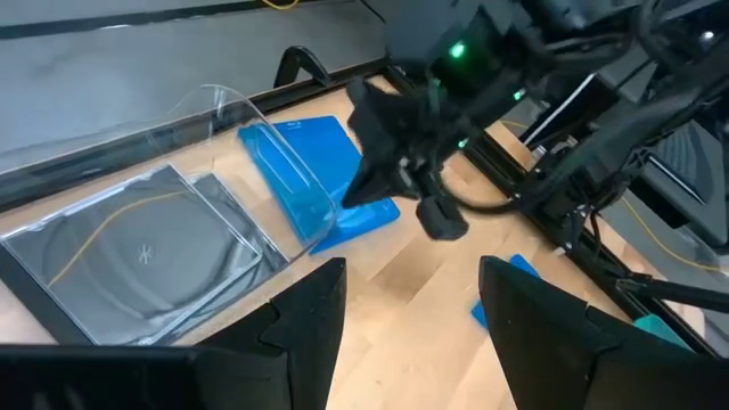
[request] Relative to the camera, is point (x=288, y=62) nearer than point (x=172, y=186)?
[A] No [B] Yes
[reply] A
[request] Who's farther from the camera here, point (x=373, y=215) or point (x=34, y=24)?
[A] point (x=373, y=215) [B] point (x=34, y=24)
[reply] B
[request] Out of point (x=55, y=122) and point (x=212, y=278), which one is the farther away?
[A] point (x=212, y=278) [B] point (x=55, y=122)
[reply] B
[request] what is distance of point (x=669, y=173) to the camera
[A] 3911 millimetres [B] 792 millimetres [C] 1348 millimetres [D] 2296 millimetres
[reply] B
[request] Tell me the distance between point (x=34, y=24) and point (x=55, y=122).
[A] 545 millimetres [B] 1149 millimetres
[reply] A
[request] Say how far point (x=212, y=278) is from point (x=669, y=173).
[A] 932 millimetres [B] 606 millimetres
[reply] A
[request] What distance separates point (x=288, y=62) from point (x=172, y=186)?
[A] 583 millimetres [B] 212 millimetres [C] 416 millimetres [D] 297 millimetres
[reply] D
